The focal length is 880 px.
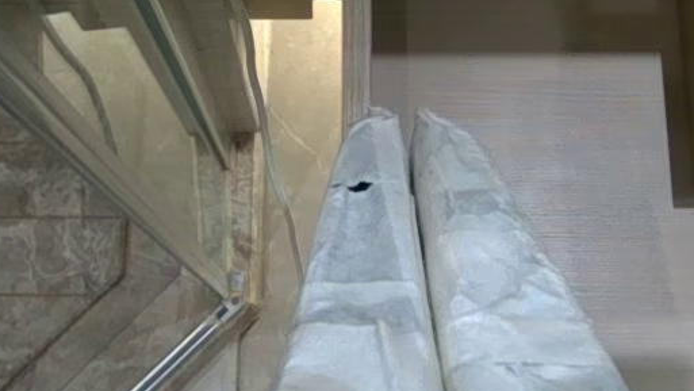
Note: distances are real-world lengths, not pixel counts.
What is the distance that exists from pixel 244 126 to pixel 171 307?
18.8 centimetres

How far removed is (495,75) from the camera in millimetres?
659

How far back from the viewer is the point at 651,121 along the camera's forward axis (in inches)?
25.68

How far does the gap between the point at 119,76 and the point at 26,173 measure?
0.491 metres

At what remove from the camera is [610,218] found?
63.6 centimetres

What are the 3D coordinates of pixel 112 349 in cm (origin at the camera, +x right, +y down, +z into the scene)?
(-22.3, 14.6, 82.8)

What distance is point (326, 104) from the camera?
3.023 feet

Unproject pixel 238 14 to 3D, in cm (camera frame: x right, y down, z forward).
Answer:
(-8.5, -14.0, 67.3)

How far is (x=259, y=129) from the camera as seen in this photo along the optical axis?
0.871m

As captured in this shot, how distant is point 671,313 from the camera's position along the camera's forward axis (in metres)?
0.621

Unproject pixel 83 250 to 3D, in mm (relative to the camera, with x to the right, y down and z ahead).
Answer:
(-264, 55, 867)

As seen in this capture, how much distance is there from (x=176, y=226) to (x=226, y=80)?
195mm

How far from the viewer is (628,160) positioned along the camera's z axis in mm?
646

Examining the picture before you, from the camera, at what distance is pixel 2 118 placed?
85.4cm

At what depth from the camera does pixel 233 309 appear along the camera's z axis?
82.7 centimetres

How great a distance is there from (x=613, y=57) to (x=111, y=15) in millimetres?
393
